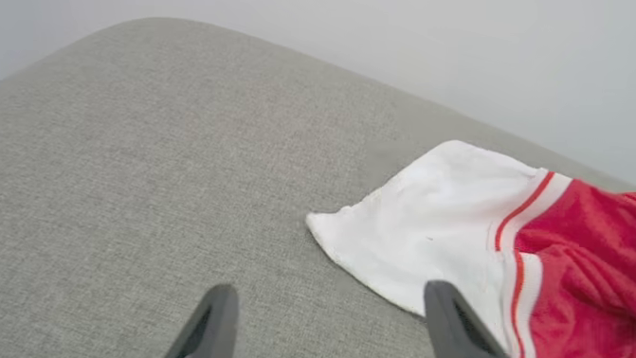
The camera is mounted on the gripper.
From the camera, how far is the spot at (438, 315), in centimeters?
9.0 centimeters
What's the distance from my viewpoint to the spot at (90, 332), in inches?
7.4 inches
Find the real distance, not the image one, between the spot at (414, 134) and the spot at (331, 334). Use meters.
0.208 meters
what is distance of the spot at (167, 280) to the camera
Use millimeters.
213 millimeters
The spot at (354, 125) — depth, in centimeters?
35.9 centimeters
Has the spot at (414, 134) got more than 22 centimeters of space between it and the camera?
Yes
